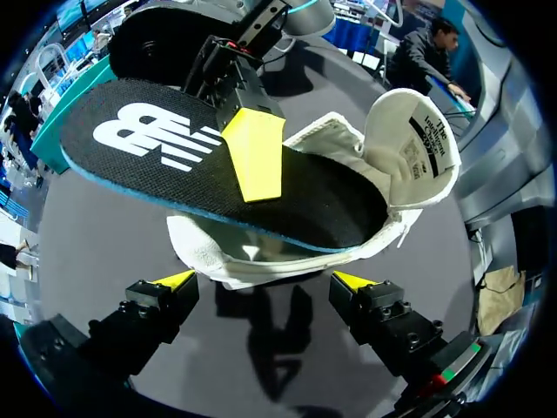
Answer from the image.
Prompt: does the point at [306, 76] sit further than 0.5m away from the lens
Response: no

Prompt: The point at [343, 84] is how far from the camera?
Response: The point at [343, 84] sits about 0.323m away.

Prompt: How far away does the point at [262, 366] sit from the point where this was shot?
Response: Its depth is about 0.143m.

